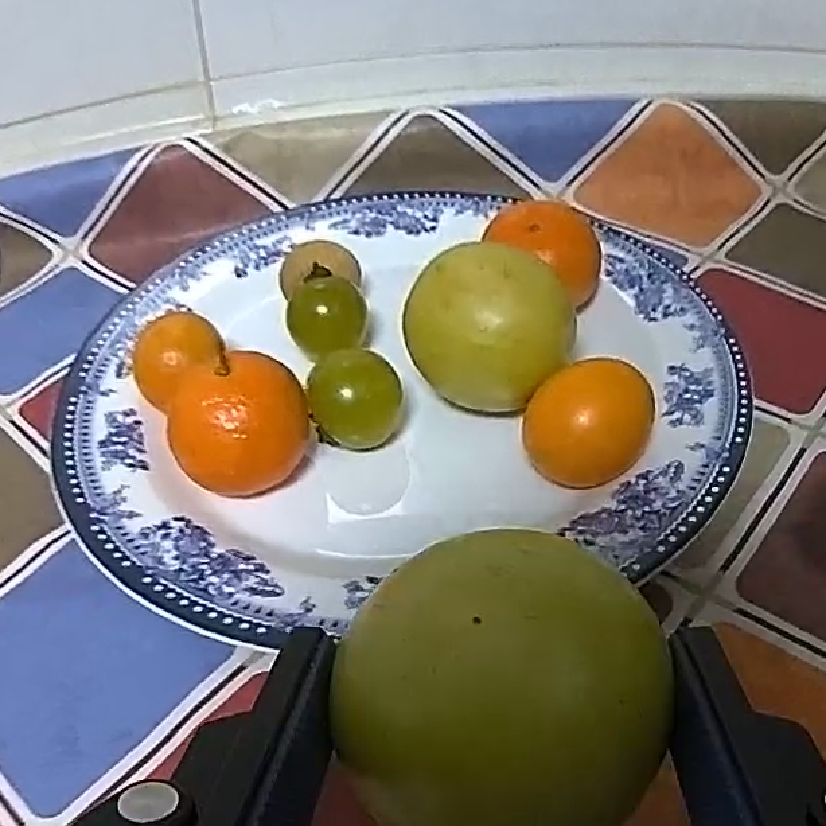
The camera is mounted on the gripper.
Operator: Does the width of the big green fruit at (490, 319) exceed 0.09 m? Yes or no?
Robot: no
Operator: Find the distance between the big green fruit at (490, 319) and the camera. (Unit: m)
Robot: Roughly 0.226 m from the viewpoint.
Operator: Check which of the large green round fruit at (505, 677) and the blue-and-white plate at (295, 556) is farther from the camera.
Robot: I think the blue-and-white plate.
